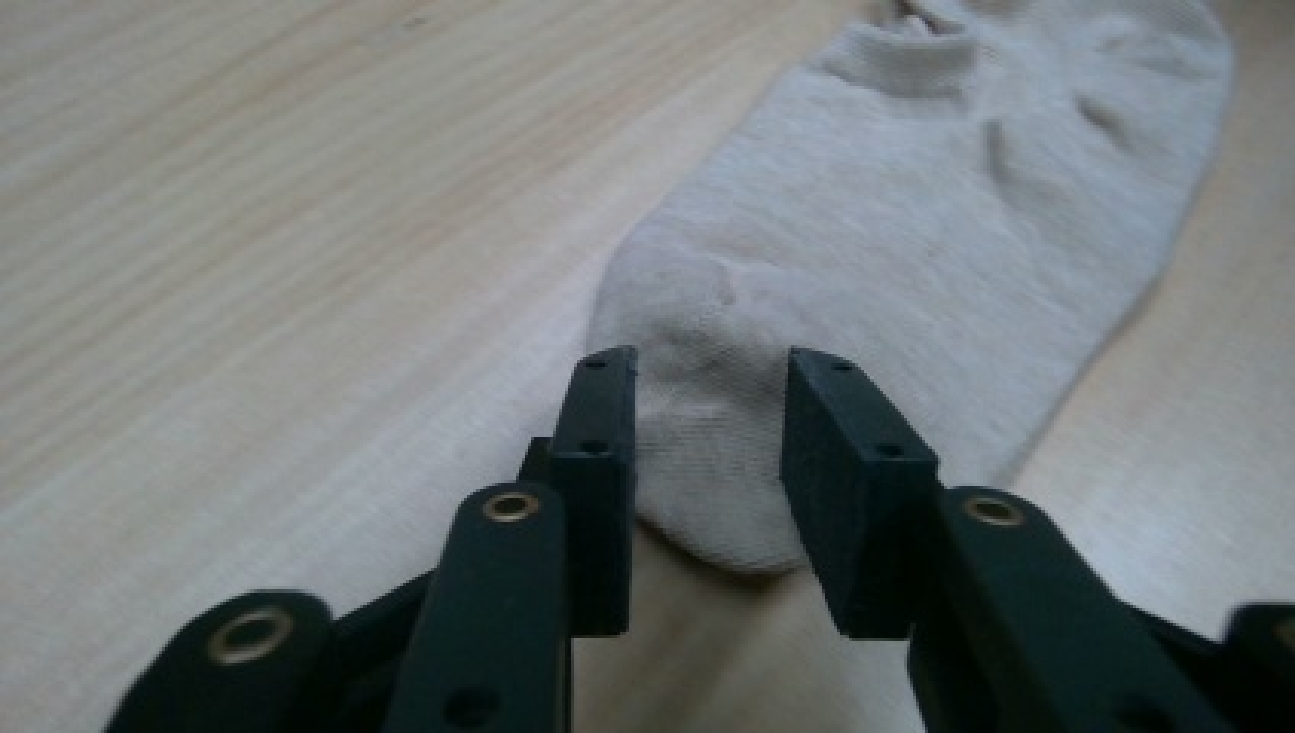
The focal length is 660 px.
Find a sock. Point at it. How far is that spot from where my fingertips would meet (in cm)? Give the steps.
Where the fingertips would meet: at (707, 404), depth ≈ 11.2 cm
Sock: at (923, 221), depth ≈ 13.6 cm
Forward = object depth - fingertip depth = 13.6 - 11.2 = 2.4 cm
Right of the fingertips ≈ 4.7 cm
Down from the fingertips ≈ -3.6 cm
Straight-line distance = √(forward² + right² + down²) = √(2.4² + 4.7² + (-3.6)²) = 6.4 cm
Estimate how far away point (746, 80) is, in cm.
15.7
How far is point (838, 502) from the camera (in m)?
0.077
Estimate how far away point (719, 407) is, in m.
0.100
